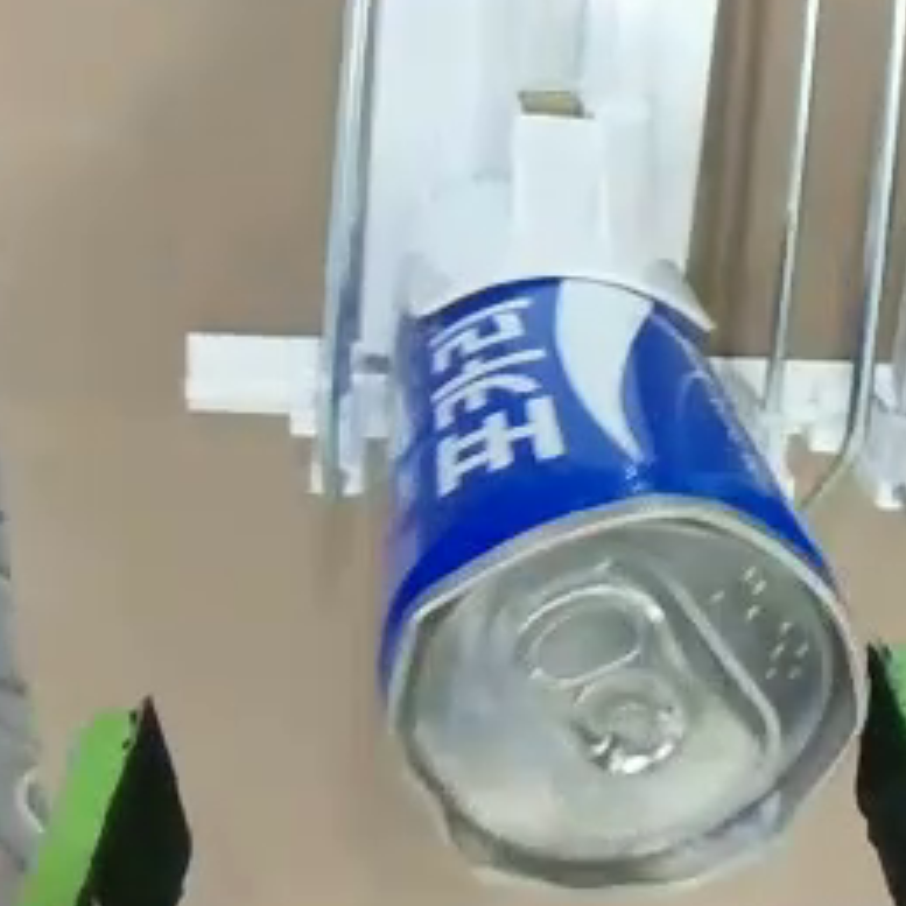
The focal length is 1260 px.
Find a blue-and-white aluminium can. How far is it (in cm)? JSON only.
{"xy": [617, 638], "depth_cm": 12.7}
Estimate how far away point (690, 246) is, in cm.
25.8
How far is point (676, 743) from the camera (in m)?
0.131
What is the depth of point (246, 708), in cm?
29.5
